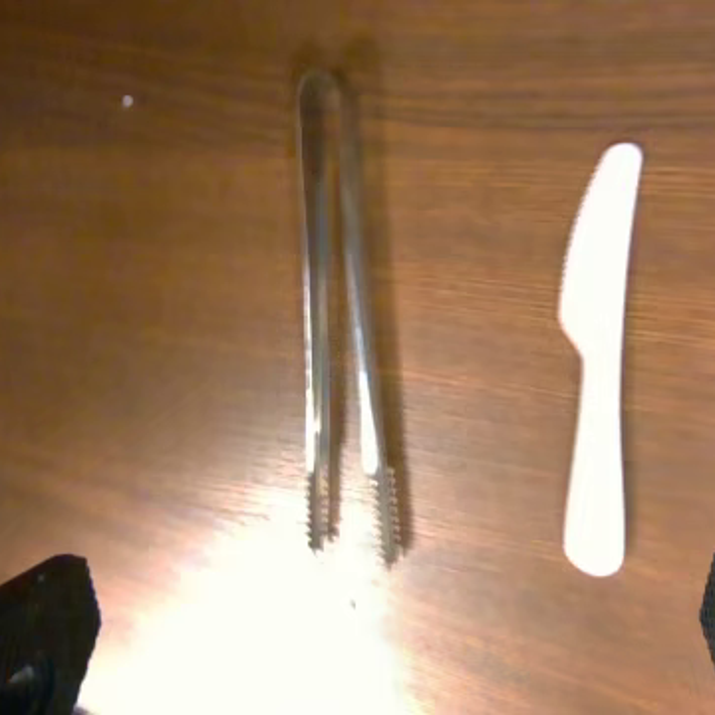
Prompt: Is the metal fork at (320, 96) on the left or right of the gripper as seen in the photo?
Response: Left, that's it.

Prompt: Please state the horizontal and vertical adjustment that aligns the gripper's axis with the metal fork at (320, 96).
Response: Move the gripper 3.7cm to the left and 5.1cm up.

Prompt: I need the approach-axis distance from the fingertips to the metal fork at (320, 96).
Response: 23.5cm in the pointing direction.

